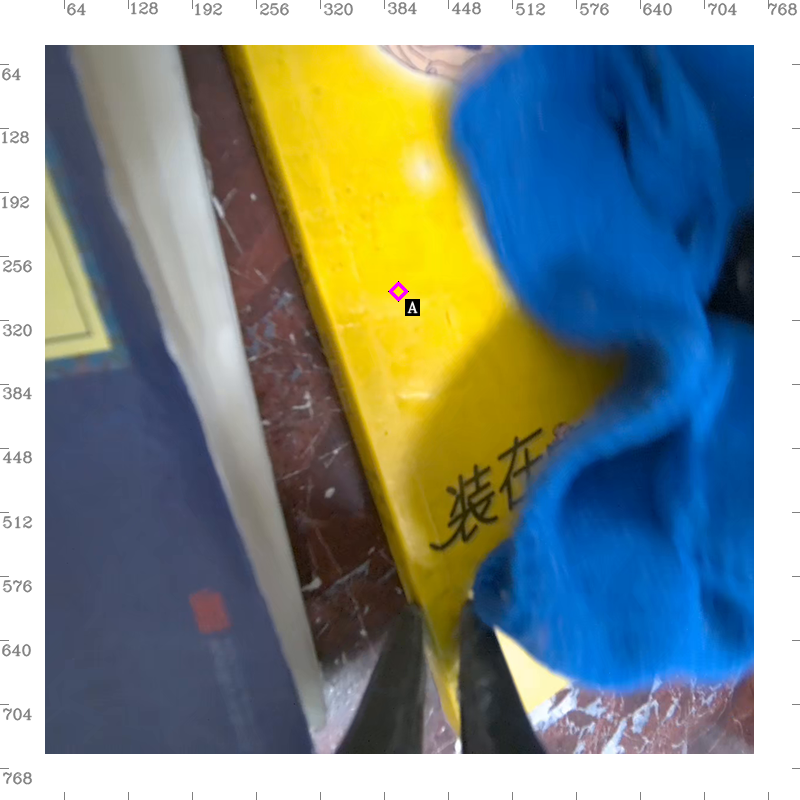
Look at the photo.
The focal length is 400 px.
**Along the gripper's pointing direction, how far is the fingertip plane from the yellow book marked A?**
~2.4 cm.

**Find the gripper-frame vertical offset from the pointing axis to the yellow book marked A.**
Up by 6.8 cm.

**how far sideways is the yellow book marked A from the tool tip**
Left by 0.9 cm.

